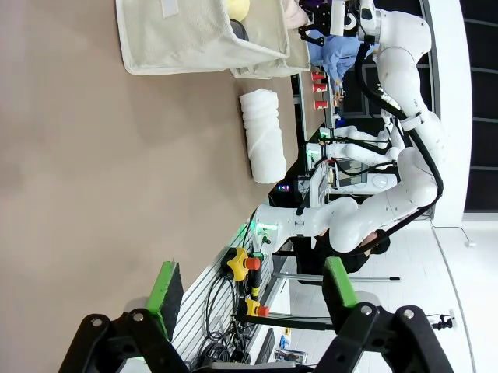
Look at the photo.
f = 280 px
To pick up the white towel @ (262,138), how wide is it across, in inches?
3.2
Not the pixel distance, the real one: how far is the baskets @ (194,43) from the white towel @ (262,138), in inches?
13.8
length the white towel @ (262,138) please
Use inches.
8.2
